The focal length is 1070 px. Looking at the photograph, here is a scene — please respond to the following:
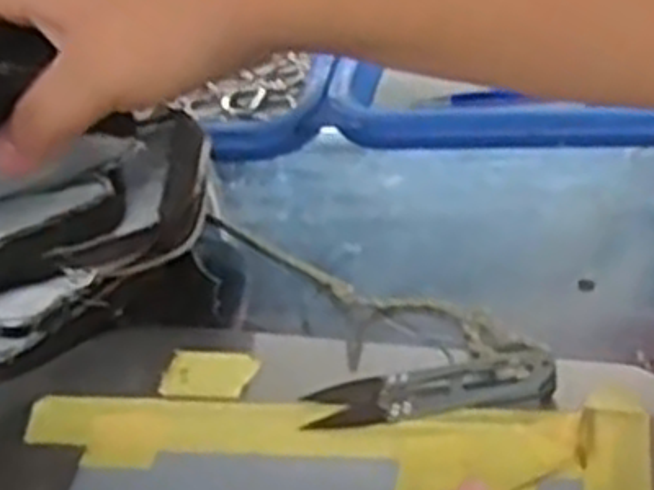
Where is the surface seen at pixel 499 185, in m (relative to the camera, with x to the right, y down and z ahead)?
(0.087, -0.030, 0.534)

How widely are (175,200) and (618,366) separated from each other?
20.8cm

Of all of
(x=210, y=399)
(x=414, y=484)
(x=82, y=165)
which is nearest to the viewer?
(x=414, y=484)

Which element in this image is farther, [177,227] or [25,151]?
[177,227]

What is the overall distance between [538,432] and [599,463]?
2.7cm

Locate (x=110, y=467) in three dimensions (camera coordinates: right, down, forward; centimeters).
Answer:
(-8.7, 9.0, 44.0)

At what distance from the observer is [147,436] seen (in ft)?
1.466

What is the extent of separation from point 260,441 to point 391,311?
0.086 metres

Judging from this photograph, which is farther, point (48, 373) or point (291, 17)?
point (48, 373)

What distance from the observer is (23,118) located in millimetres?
428

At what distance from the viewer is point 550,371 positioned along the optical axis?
1.397 feet

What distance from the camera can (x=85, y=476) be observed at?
1.442 feet

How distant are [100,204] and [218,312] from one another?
0.273 ft

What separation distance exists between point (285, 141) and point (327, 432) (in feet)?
0.716

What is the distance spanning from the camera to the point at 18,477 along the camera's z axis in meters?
0.442

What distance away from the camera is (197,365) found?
0.472 m

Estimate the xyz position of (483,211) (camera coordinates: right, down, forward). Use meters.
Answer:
(0.077, -0.016, 0.523)

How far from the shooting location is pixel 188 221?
0.493 metres

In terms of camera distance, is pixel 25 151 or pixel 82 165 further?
pixel 82 165

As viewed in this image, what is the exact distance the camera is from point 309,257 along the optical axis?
0.515 meters

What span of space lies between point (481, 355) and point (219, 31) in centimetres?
16.8

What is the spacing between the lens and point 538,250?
1.631 feet

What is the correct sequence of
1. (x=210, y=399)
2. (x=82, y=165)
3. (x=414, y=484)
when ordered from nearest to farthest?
(x=414, y=484) → (x=210, y=399) → (x=82, y=165)
